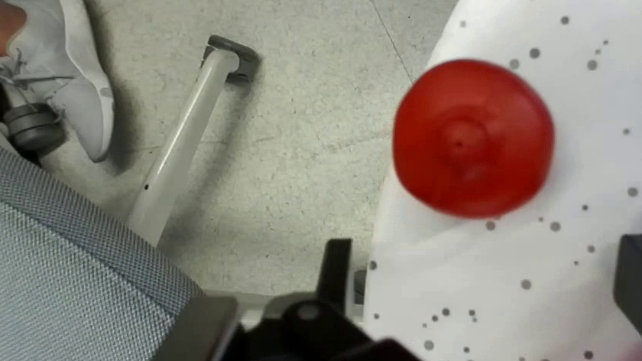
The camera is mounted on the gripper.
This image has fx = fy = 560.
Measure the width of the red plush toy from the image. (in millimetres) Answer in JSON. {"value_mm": 42}
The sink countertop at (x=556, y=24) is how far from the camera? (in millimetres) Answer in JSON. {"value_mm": 162}
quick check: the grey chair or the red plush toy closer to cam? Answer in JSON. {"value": "red plush toy"}
